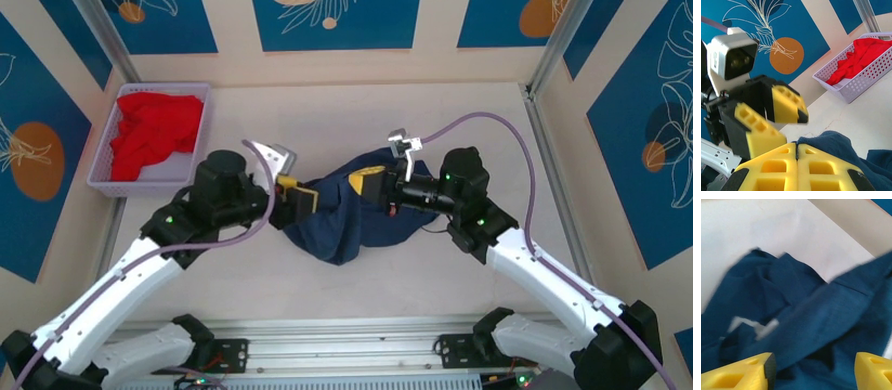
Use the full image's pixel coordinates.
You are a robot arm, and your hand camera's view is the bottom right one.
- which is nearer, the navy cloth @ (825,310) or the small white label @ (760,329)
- The navy cloth.
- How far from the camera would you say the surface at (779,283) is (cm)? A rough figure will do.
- About 42 cm.
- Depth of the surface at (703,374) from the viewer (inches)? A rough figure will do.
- About 3 in.
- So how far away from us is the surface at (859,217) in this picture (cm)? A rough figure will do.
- About 70 cm.
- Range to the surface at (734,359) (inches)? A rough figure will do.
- About 12 in.
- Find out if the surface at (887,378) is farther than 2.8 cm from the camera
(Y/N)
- Y.
